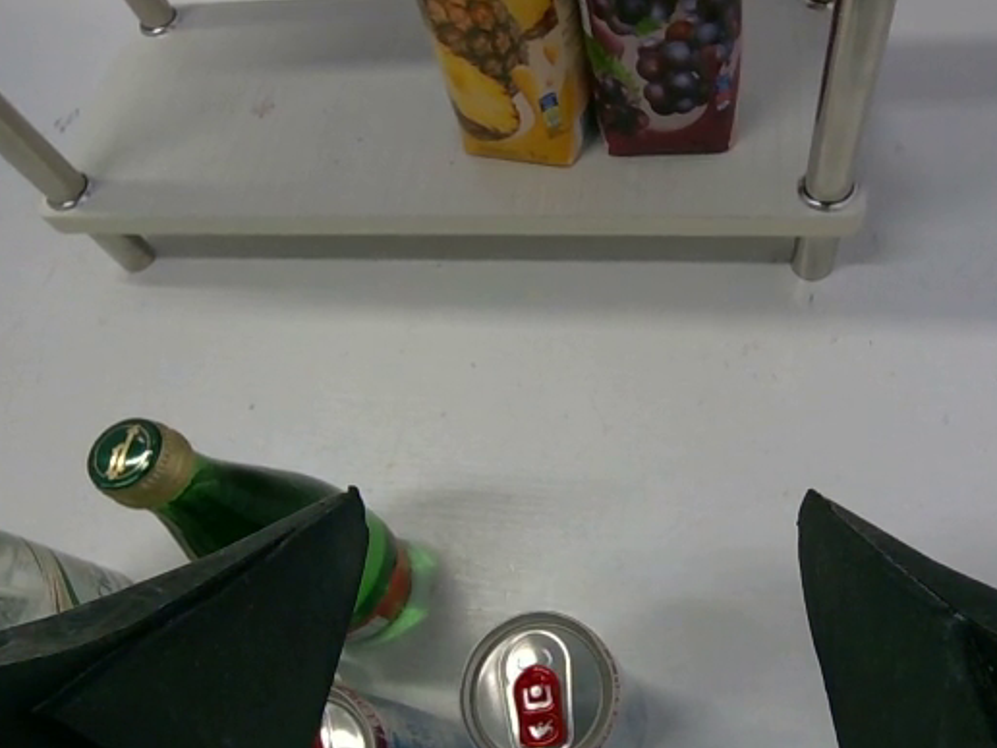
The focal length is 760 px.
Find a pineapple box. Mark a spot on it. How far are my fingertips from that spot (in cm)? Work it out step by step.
Where the fingertips would meet: pixel (578, 517), depth ~ 14.9 cm
Pineapple box: pixel (501, 18), depth ~ 34.8 cm
Ahead = object depth - fingertip depth = 34.8 - 14.9 = 19.9 cm
Right of the fingertips ~ -4.3 cm
Down from the fingertips ~ -20.5 cm
Total distance = sqrt(ahead**2 + right**2 + down**2) = sqrt(19.9**2 + (-4.3)**2 + (-20.5)**2) = 28.9 cm
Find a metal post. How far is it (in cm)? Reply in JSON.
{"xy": [866, 0], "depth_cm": 29.7}
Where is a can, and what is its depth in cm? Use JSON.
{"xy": [553, 710], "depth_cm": 24.1}
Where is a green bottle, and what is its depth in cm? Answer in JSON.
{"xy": [209, 501], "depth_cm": 26.7}
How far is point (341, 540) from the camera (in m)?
0.137
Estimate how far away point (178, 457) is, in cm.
24.6
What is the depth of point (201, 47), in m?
0.520
